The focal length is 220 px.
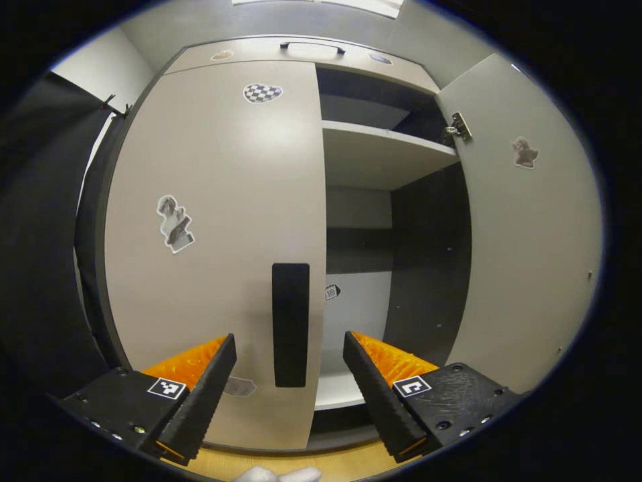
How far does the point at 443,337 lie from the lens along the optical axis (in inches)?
11.80

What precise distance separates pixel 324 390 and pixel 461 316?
10.39 inches

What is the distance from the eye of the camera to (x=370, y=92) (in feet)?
0.968

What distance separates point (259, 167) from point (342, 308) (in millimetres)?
439

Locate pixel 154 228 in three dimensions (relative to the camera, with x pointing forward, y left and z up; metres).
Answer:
(0.170, 0.169, 0.015)

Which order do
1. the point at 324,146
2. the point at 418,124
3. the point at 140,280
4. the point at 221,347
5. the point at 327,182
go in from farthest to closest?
the point at 327,182 > the point at 418,124 > the point at 324,146 > the point at 140,280 > the point at 221,347

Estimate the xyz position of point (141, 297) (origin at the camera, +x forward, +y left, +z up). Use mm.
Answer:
(164, 192, -71)

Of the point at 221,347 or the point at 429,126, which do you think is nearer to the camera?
the point at 221,347

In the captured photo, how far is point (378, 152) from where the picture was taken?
294mm

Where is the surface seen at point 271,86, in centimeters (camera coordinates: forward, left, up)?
(20.5, 5.5, 22.9)

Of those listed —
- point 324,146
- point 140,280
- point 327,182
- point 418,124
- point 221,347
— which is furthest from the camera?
point 327,182

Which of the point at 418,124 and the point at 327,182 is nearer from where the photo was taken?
the point at 418,124

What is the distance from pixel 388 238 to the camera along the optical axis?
533 millimetres

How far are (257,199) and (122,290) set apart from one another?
0.198 metres

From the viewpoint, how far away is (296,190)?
0.688 ft

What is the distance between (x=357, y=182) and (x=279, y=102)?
29.6cm

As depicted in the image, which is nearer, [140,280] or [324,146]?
[140,280]

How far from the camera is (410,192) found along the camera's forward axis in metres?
0.440

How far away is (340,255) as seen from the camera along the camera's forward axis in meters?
0.516

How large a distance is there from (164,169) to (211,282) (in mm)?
149

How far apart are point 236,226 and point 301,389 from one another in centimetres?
23.9

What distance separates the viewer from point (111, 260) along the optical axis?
153mm

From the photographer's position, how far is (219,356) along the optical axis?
0.102 metres
